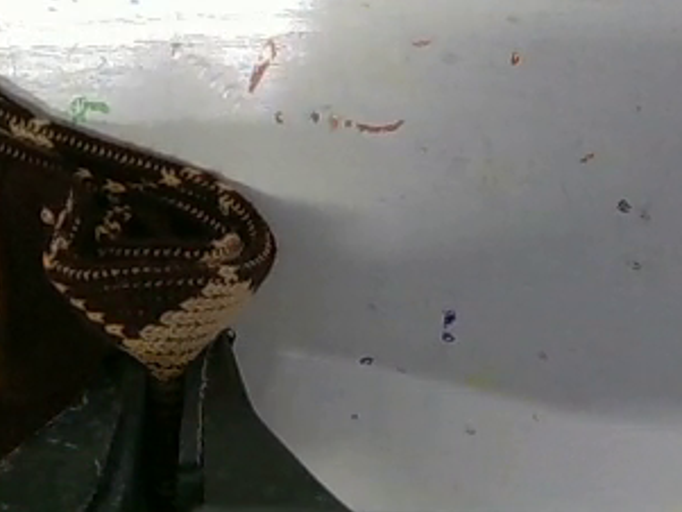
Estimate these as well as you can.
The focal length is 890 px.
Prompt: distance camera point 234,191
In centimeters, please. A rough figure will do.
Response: About 14 cm

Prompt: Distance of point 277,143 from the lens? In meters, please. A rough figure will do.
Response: About 0.14 m

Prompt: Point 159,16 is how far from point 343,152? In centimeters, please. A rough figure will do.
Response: About 3 cm

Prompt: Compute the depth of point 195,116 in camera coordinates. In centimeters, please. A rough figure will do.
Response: About 14 cm

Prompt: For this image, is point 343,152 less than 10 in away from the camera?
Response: Yes

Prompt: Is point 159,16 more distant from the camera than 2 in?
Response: Yes

